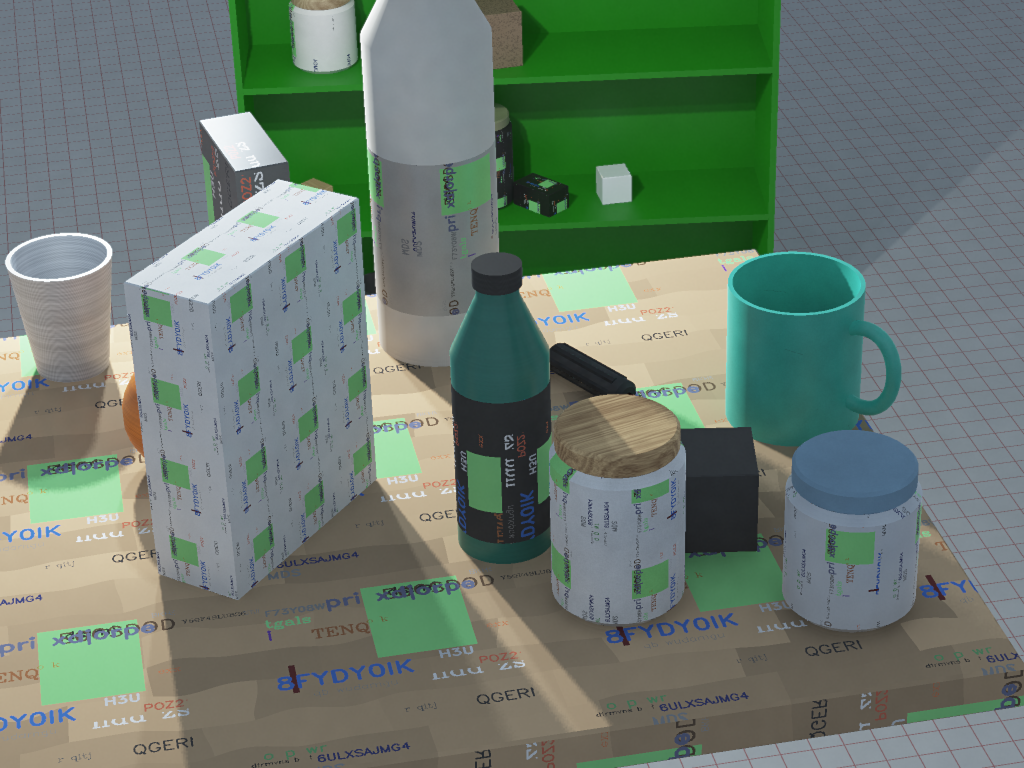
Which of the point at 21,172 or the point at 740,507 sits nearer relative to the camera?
the point at 740,507

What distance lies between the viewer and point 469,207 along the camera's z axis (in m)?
1.664

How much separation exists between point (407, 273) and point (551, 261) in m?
1.922

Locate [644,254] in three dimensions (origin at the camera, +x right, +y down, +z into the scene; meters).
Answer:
(0.195, -0.190, 3.600)

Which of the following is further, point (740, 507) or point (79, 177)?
point (79, 177)

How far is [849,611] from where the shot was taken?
141.7 centimetres

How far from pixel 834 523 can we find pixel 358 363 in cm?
32.8

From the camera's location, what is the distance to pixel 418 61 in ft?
5.257

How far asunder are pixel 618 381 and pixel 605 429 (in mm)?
246

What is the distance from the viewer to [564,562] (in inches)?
56.39

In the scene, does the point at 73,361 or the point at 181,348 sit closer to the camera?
the point at 181,348

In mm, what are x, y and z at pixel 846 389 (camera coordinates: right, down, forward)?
(219, 4, 1605)

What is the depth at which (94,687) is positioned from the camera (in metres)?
1.405

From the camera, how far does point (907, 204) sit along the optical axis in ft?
12.908

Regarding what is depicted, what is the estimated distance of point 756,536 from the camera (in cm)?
150.1

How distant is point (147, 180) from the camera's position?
4091 millimetres

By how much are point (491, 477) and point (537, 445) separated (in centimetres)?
3.4
